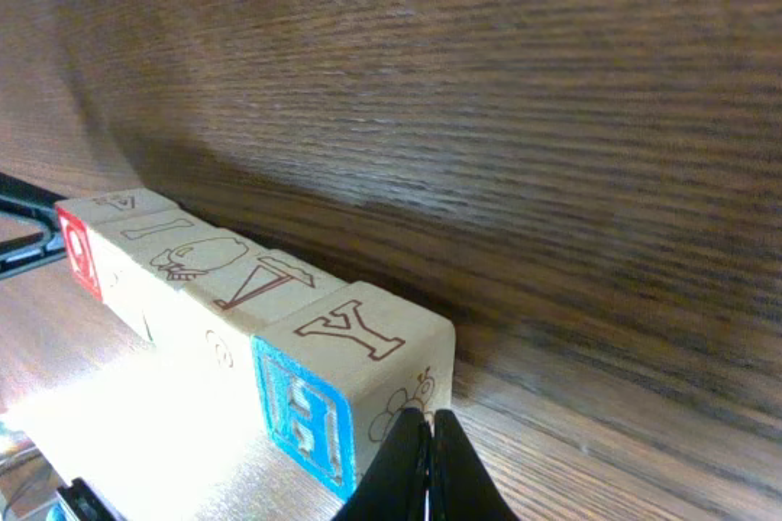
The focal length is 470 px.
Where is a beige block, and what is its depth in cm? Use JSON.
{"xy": [356, 355], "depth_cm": 9.1}
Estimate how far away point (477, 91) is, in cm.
8.8
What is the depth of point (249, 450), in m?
0.199
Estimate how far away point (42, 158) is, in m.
0.252
